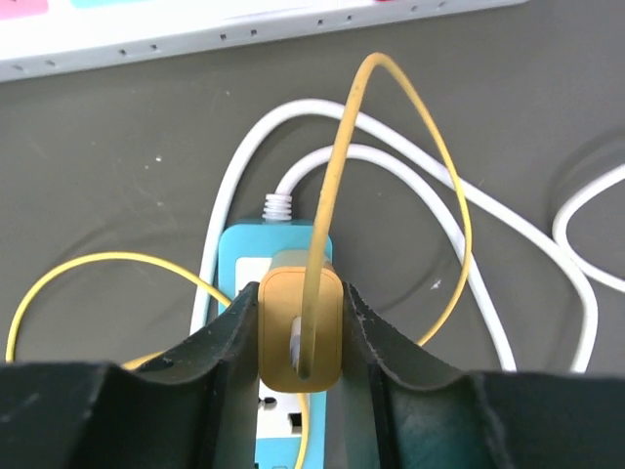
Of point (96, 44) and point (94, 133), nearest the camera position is point (96, 44).
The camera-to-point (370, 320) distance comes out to 11 cm.
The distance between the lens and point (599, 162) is 21 cm.
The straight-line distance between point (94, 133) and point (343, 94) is 12 cm.
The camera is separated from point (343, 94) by 18 cm.
